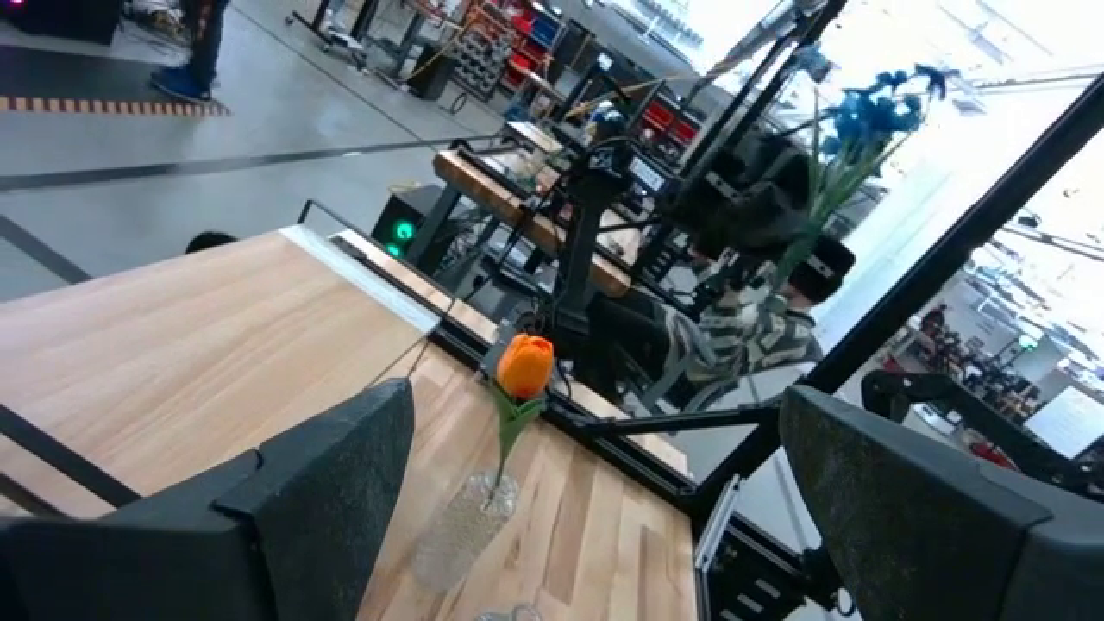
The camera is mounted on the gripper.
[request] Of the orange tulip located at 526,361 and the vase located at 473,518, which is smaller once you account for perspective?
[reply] orange tulip
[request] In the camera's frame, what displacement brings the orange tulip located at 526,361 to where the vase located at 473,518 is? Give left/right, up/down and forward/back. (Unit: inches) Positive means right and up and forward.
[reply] (-2.2, -6.1, 5.4)
